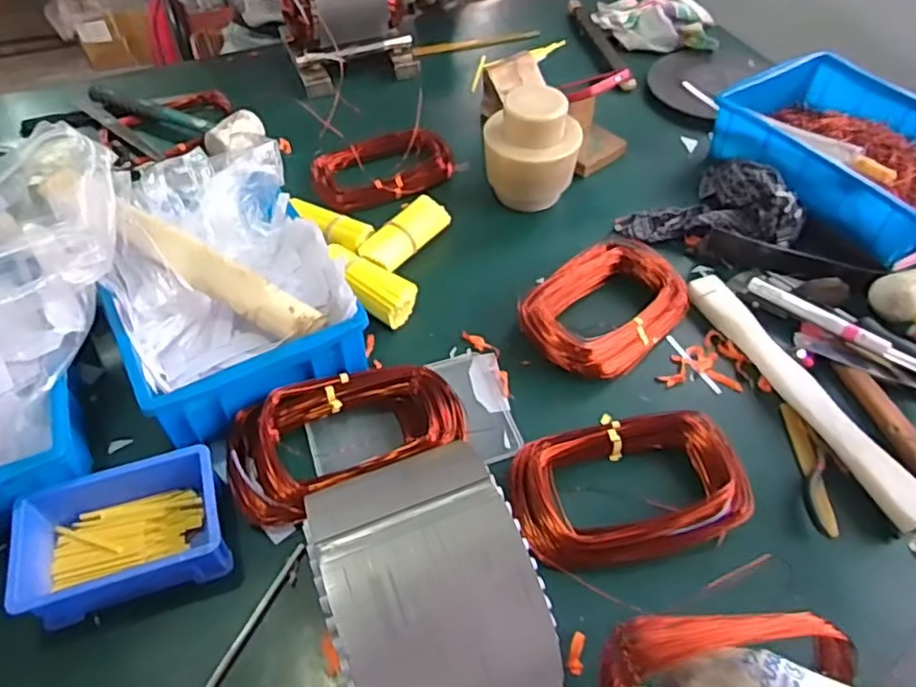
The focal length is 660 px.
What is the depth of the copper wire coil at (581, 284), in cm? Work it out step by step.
Edge pixels: (548, 360), (665, 257)
Physical size ≈ 16.1 cm
Size in pixels = √((665 − 548)² + (360 − 257)²) = 156 px
Depth = focal length × physical size ÷ size in pixels = 660 × 16.1 ÷ 156 = 68.1 cm
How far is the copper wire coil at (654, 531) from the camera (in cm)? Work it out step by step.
Edge pixels: (515, 516), (741, 464)
Physical size ≈ 19.6 cm
Size in pixels = √((741 − 515)² + (516 − 464)²) = 232 px
Depth = focal length × physical size ÷ size in pixels = 660 × 19.6 ÷ 232 = 55.8 cm
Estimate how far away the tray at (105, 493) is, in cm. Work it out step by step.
Edge pixels: (5, 580), (218, 511)
Physical size ≈ 17.6 cm
Size in pixels = √((218 − 5)² + (580 − 511)²) = 224 px
Depth = focal length × physical size ÷ size in pixels = 660 × 17.6 ÷ 224 = 51.9 cm
